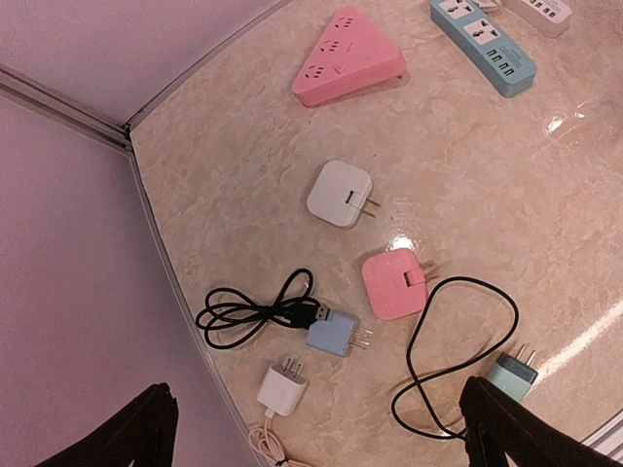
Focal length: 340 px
Does the pink power strip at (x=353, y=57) lie more than 0.2m away from the gripper's fingertips in a direct line? Format: JSON Answer: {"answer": true}
Measured from the white charger at (x=341, y=192), is the pink power strip up or down in the camera frame? Format: JSON Answer: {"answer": "up"}
would sliding the white charger at (x=341, y=192) to the right take it further from the gripper? Format: JSON Answer: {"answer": true}
hand left of the pink charger at (x=394, y=279)? Format: JSON Answer: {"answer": true}
in the photo, does the pink charger at (x=394, y=279) have to go down or up to get to the white charger at (x=341, y=192)? Format: JSON Answer: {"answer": "up"}
